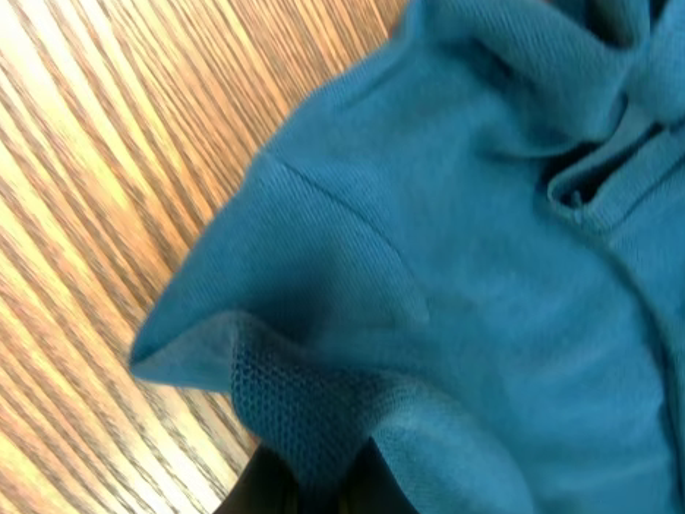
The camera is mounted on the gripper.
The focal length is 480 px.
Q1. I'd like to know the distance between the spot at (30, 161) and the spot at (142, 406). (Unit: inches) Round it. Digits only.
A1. 3

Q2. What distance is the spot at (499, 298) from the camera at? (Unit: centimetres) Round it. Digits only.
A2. 16

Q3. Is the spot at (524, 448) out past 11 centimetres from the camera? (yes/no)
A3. Yes.

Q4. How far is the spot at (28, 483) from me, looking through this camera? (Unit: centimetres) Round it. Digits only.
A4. 14

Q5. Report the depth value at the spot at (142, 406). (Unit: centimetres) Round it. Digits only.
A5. 14

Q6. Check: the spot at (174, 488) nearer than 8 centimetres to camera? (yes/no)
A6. No.

